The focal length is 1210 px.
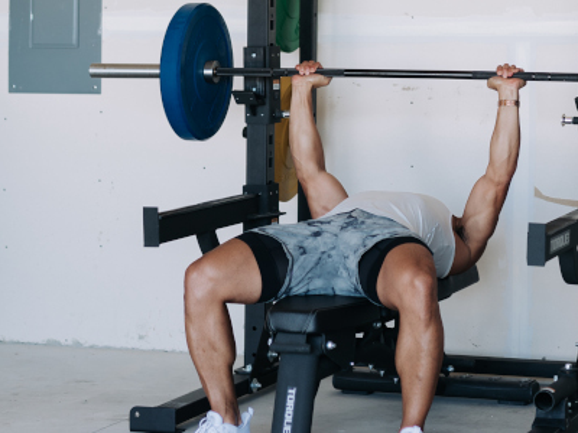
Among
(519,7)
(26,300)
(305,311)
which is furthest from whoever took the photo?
(26,300)

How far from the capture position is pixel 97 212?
14.2 ft

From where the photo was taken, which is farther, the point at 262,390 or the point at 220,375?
the point at 262,390

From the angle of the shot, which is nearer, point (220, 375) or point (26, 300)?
point (220, 375)

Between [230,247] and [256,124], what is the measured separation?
0.56 meters

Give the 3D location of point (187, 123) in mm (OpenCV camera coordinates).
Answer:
(-270, -249, 3294)

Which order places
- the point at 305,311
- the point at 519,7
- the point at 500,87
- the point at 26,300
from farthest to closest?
1. the point at 26,300
2. the point at 519,7
3. the point at 500,87
4. the point at 305,311

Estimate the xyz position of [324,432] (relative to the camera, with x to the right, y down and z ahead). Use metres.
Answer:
(0.09, 0.55, 3.11)

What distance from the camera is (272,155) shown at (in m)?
3.45

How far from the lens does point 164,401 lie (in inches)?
139

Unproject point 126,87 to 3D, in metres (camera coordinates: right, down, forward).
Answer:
(-0.55, -0.44, 4.25)

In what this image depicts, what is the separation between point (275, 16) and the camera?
351 cm

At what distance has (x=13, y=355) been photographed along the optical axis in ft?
14.0

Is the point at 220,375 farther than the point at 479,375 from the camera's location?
No

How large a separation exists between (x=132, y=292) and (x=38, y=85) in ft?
2.61

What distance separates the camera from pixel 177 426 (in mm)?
3081

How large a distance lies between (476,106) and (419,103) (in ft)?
0.62

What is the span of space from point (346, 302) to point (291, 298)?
140mm

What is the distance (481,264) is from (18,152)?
170cm

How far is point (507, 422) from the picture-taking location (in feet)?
10.5

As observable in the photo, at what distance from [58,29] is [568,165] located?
183 centimetres

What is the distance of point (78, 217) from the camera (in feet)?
14.3

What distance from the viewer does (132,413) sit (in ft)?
10.2
